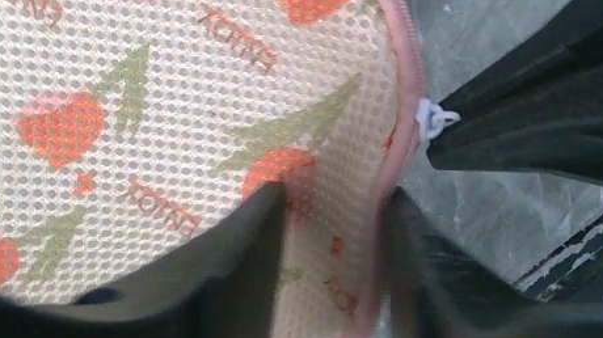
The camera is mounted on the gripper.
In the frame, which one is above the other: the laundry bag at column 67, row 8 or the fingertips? The laundry bag at column 67, row 8
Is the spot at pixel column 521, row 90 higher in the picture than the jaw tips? Yes
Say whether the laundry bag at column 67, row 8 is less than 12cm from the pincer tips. Yes
